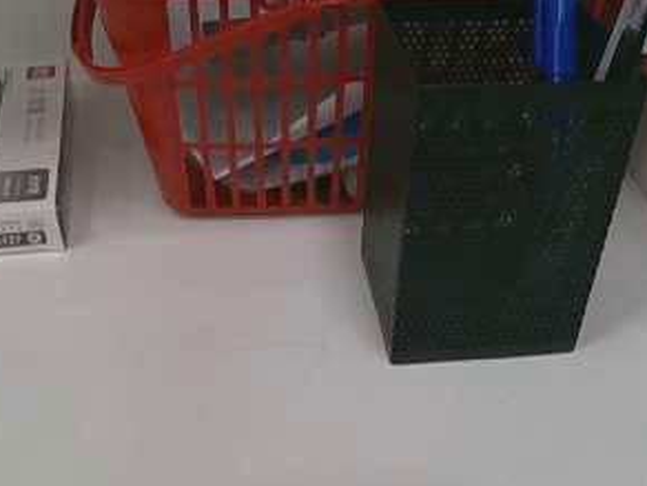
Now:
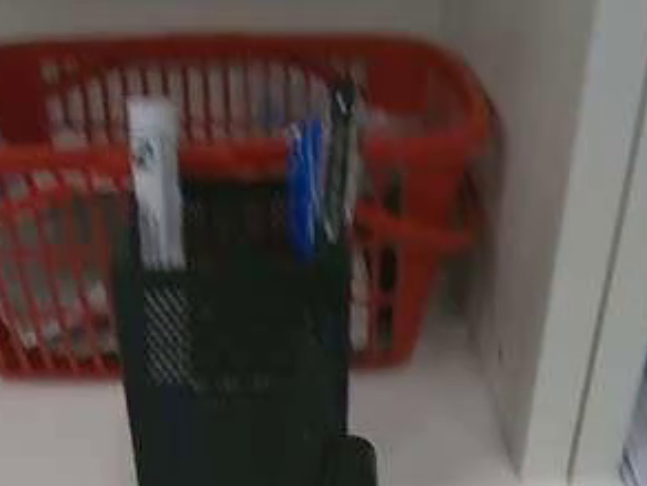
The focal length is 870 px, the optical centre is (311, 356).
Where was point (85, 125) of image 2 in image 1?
out of view
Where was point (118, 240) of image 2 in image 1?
[399, 61]
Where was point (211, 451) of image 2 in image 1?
[472, 274]
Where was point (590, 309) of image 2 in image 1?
out of view
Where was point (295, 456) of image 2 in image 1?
[549, 276]
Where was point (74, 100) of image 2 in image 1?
out of view
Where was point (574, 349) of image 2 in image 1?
out of view
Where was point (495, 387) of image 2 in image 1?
out of view
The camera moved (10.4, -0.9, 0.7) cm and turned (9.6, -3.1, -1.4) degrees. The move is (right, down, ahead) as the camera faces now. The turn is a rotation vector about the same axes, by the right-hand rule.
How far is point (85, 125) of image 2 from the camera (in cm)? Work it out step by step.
In image 1: out of view, so can't triangulate
Estimated depth: about 47.4 cm
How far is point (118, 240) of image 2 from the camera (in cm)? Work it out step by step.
In image 1: (399, 61)
Lens distortion: small
Corrected for the turn = (399, 61) rotated by (-9.6, 3.1, 1.4) degrees = (448, 217)
Parallax in x = 448 - 118 = 330 px
Pixels from centre = 448 - 311 = 137 px
Depth = (focal length * move right - pixels from centre * move ahead) / parallax = (870 * 10.4 - 137 * 0.7) / 330 = (9048 - 95.9) / 330 = 8952.1 / 330 = 27.1 cm
